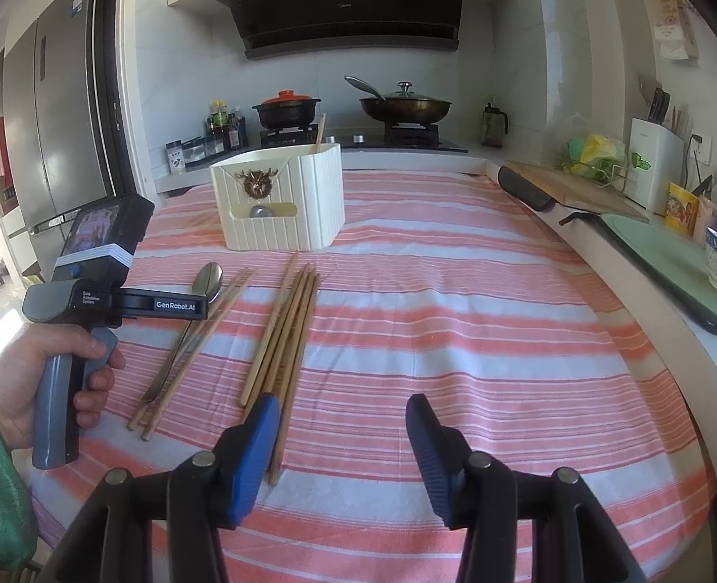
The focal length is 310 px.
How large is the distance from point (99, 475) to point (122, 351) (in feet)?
0.467

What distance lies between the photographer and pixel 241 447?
0.255 ft

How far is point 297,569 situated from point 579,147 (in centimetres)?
100.0

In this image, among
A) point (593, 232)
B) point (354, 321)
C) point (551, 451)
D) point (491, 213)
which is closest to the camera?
point (551, 451)

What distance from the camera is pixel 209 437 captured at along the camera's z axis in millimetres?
171

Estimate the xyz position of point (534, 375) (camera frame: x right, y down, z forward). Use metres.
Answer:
(0.140, 0.063, 0.210)

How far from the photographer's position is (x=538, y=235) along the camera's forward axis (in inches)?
17.35

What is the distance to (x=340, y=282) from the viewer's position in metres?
0.330

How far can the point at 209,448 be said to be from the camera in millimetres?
164

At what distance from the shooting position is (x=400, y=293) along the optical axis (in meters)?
0.309

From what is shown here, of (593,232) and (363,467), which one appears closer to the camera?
(363,467)

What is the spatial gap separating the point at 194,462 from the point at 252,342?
192 millimetres

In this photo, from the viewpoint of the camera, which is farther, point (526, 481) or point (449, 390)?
point (449, 390)

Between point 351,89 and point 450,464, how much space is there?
1.430 m

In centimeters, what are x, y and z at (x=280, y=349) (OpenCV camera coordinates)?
(-6.3, 4.6, 24.2)

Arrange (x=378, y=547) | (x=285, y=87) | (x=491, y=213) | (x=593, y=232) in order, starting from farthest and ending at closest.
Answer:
(x=285, y=87) → (x=491, y=213) → (x=593, y=232) → (x=378, y=547)

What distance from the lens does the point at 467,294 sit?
0.995ft

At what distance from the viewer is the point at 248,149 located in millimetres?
1099

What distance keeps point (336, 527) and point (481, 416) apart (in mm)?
115

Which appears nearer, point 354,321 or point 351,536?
point 351,536

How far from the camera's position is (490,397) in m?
0.197

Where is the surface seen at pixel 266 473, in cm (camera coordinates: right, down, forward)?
(-5.3, 10.6, 15.3)

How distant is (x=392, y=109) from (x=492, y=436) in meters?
0.972
